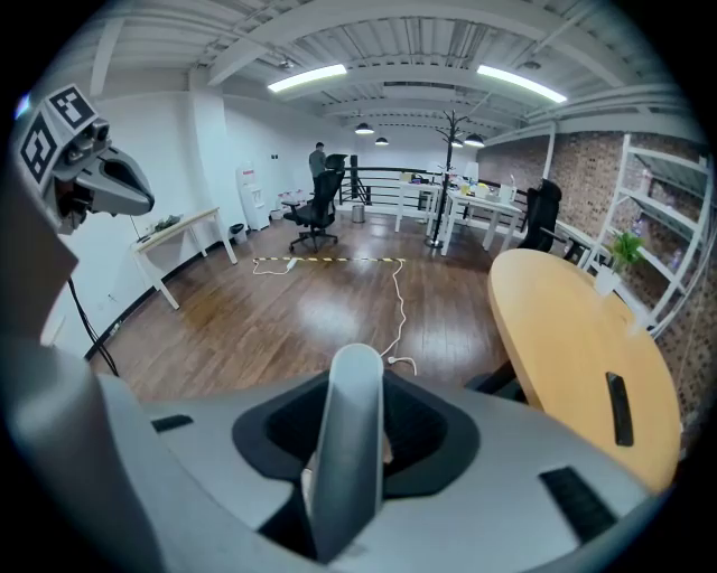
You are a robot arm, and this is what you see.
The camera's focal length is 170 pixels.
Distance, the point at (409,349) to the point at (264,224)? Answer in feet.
11
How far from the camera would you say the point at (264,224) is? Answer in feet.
10
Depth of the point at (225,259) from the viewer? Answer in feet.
7
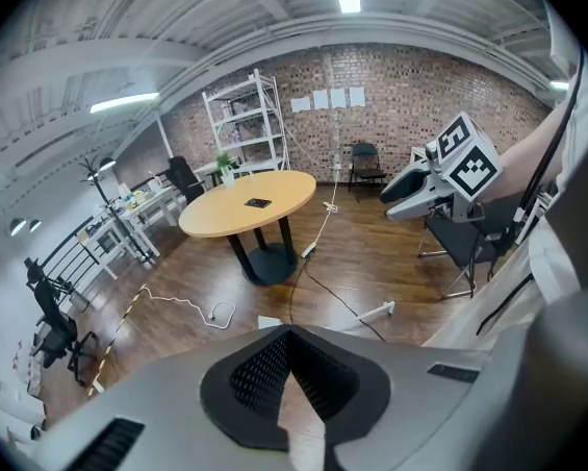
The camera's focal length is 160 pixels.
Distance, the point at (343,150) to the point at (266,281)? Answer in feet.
8
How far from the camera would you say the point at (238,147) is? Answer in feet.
10
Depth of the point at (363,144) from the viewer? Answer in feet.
7
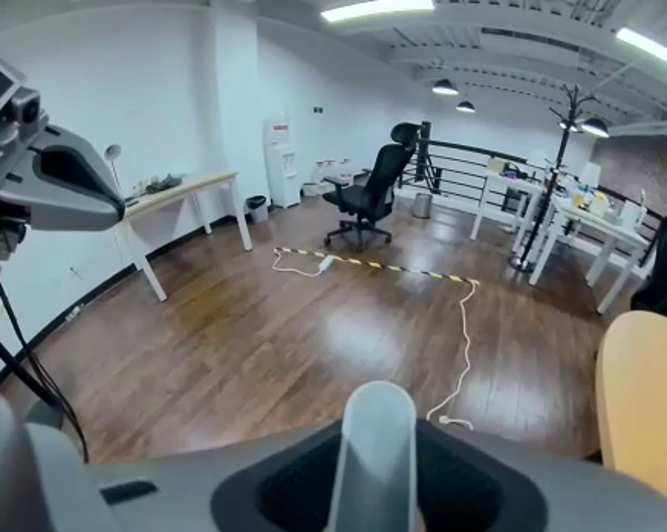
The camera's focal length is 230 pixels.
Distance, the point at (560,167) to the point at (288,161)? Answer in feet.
10
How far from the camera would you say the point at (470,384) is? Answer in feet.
3
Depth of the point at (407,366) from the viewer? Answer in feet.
4
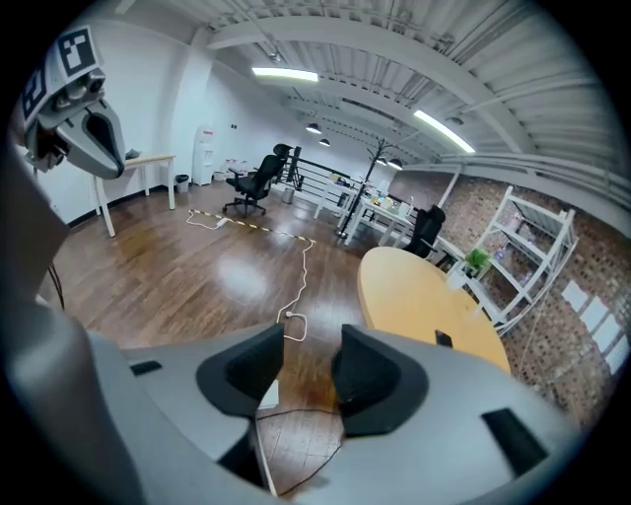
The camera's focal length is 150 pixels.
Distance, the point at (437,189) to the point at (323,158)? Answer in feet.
15
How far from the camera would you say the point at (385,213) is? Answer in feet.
6
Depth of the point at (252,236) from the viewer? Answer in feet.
6
